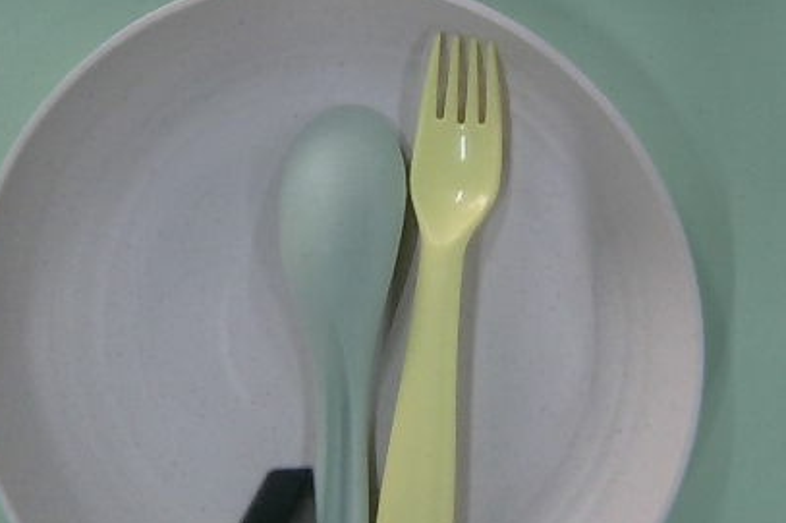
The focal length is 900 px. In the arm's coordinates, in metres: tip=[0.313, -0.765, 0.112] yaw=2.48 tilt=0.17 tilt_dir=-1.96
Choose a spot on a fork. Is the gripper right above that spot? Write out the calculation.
Fork: at (456, 149)
Where the gripper would land: (563, 385)
Error right in the image ≈ -0.029 m
Error up in the image ≈ 0.068 m
Image right, in the arm's axes = (cos(yaw), sin(yaw)) = (cos(2.48), sin(2.48)) = (-0.789, 0.614)
Image up, in the arm's axes = (-sin(yaw), cos(yaw)) = (-0.614, -0.789)
Move = error right × image right + error up × image up = -0.029 × (-0.789, 0.614) + 0.068 × (-0.614, -0.789) = (-0.019, -0.071) m
Target = tip + move = (0.313, -0.765) + (-0.019, -0.071) = (0.294, -0.836) m
Length of the move = √((-0.019)² + (-0.071)²) = 0.073 m
Lined up (within 0.02 m)? 0.073 ≥ 0.02, so no
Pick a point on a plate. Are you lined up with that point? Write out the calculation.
Plate: at (140, 377)
Where the gripper would land: (563, 385)
Error right in the image ≈ -0.125 m
Error up in the image ≈ 0.004 m
Image right, in the arm's axes = (cos(yaw), sin(yaw)) = (cos(2.48), sin(2.48)) = (-0.789, 0.614)
Image up, in the arm's axes = (-sin(yaw), cos(yaw)) = (-0.614, -0.789)
Move = error right × image right + error up × image up = -0.125 × (-0.789, 0.614) + 0.004 × (-0.614, -0.789) = (0.096, -0.080) m
Target = tip + move = (0.313, -0.765) + (0.096, -0.080) = (0.409, -0.845) m
Length of the move = √(0.096² + (-0.080)²) = 0.125 m
Lined up (within 0.02 m)? 0.125 ≥ 0.02, so no
